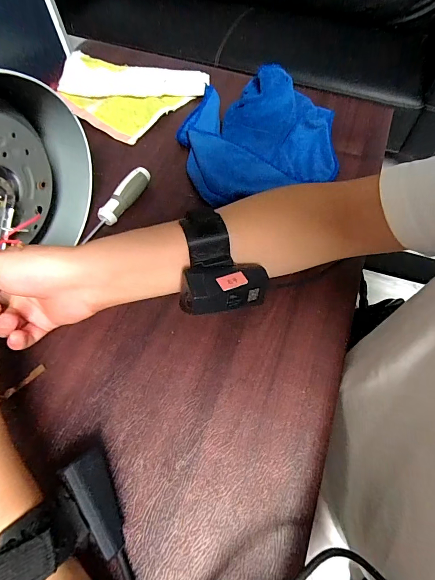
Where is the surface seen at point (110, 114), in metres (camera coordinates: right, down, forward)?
(-0.168, -0.277, 0.501)

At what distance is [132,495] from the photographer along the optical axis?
283 mm

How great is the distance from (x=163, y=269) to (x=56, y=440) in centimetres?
18.0

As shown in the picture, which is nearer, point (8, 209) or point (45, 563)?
point (45, 563)

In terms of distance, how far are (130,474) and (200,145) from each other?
0.387 m

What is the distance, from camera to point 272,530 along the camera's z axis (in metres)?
0.272

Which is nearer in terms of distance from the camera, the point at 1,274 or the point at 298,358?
the point at 1,274

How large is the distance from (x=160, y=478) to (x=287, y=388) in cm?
13.4

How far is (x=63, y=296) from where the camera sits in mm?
252

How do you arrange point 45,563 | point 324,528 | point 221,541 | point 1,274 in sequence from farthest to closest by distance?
point 324,528 → point 221,541 → point 1,274 → point 45,563

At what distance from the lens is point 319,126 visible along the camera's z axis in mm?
462

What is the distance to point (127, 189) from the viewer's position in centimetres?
40.7

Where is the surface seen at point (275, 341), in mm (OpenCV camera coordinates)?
(60, 51, 338)

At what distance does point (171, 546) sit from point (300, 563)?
9.9 centimetres

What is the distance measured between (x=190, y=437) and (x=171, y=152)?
0.371 meters

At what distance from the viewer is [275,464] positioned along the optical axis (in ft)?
0.956

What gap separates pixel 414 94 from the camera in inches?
44.49

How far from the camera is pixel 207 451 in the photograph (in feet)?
0.974

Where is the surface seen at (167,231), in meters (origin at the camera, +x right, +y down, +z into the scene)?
(-0.040, -0.049, 0.267)

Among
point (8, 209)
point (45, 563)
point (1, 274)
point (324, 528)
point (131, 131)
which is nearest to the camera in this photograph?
point (45, 563)

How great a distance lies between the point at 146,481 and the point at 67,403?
0.331 ft

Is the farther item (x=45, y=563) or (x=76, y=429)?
(x=76, y=429)

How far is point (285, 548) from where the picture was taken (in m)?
0.267
